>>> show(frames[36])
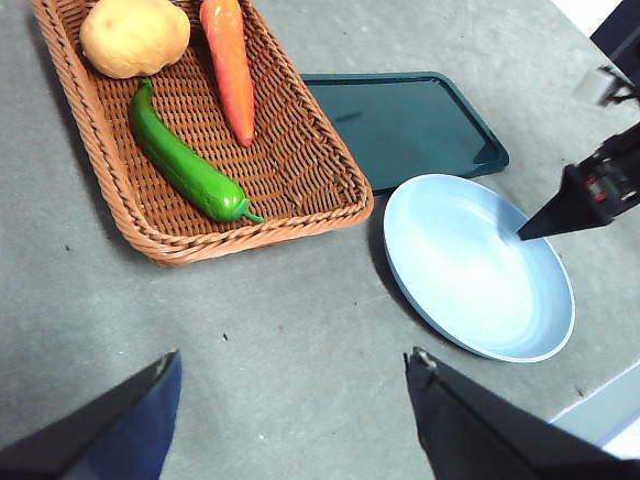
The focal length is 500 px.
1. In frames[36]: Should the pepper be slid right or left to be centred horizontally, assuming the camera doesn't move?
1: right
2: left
1: right
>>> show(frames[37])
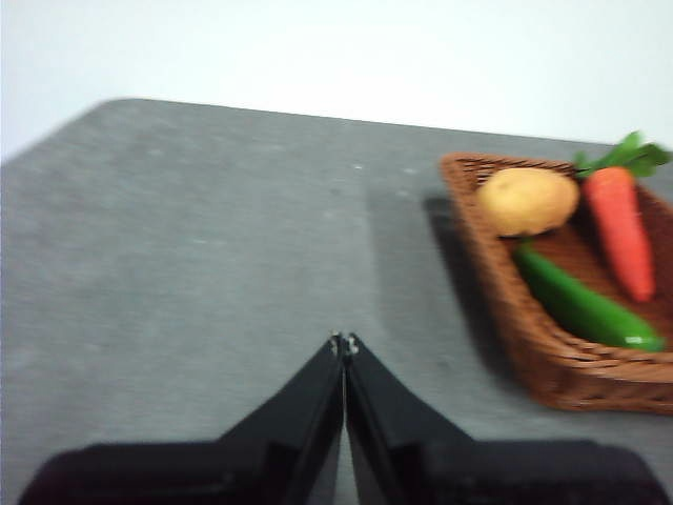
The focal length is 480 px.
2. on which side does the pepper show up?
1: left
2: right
2: right
